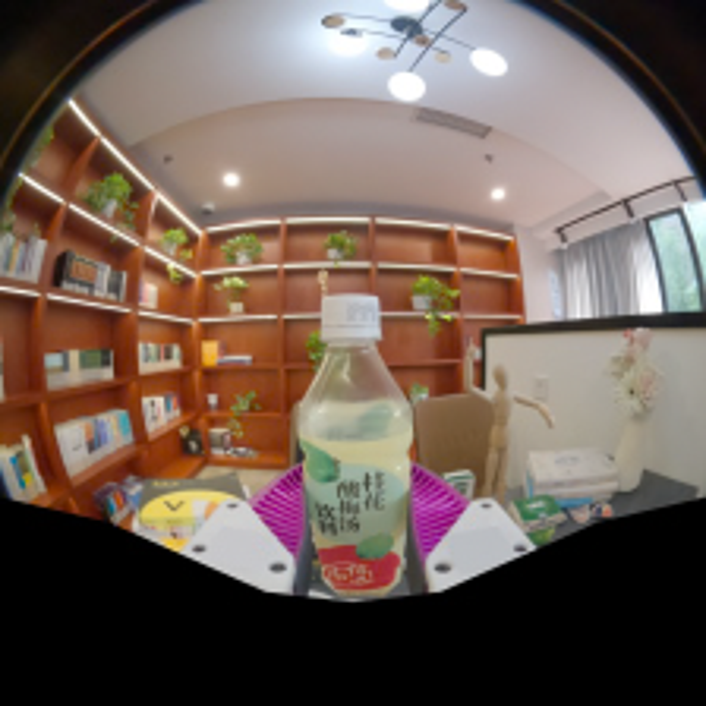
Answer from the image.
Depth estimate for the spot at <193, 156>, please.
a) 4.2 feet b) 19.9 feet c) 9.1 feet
a
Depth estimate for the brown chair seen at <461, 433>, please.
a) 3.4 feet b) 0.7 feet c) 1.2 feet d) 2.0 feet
a
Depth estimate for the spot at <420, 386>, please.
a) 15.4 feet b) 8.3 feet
b
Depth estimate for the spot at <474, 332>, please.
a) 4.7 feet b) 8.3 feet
b
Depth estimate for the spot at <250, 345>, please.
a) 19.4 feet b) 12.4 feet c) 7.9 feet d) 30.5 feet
c
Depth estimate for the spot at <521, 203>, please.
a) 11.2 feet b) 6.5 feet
b
